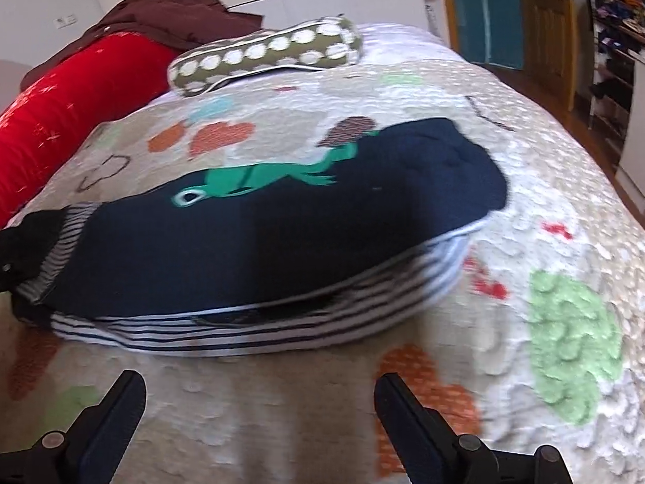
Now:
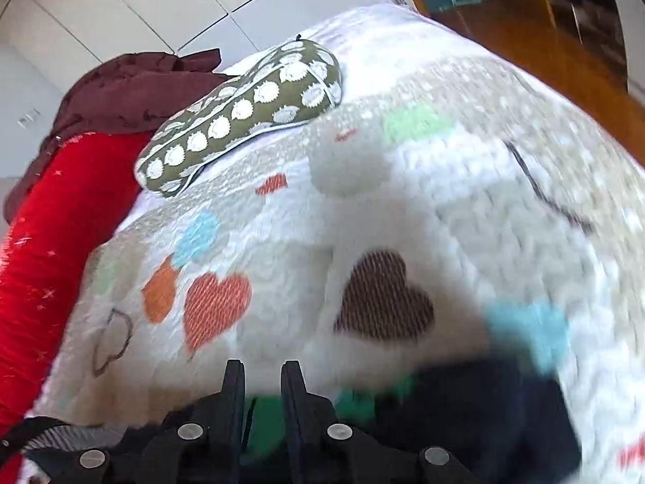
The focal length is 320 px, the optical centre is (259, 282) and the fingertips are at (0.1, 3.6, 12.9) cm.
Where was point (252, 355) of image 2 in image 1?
[247, 155]
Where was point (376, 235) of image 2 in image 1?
[359, 112]
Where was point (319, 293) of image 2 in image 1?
[309, 131]
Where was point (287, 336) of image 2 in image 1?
[279, 148]
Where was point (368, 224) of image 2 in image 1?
[355, 107]
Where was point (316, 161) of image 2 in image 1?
[324, 84]
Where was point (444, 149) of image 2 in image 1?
[420, 91]
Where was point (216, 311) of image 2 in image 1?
[222, 138]
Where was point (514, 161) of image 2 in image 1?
[467, 102]
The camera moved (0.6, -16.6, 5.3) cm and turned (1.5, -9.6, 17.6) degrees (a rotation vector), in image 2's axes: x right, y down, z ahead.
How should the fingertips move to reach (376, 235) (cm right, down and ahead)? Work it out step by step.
In image 1: (359, 112)
Lens distortion: too large to triangulate
Estimated depth ≈ 22.6 cm
Right of the camera ≈ 8.7 cm
Down from the camera ≈ -3.6 cm
From the fingertips = (right, down, depth) - fingertips = (8.7, -3.6, 22.6) - (0.1, 3.6, 12.9) = (8.6, -7.2, 9.7) cm
Between the fingers? no
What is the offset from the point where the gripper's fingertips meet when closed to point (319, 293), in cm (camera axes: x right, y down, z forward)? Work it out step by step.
In image 1: (309, 131)
Lens distortion: too large to triangulate
Estimated depth ≈ 23.0 cm
Right of the camera = (x - centre x) · depth / focal length = (319 - 259) · 23.0 / 320 = 4.3 cm
Down from the camera = (y - centre y) · depth / focal length = (293 - 282) · 23.0 / 320 = 0.8 cm
From the fingertips = (right, down, depth) - fingertips = (4.3, 0.8, 23.0) - (0.1, 3.6, 12.9) = (4.2, -2.8, 10.1) cm
Between the fingers? no
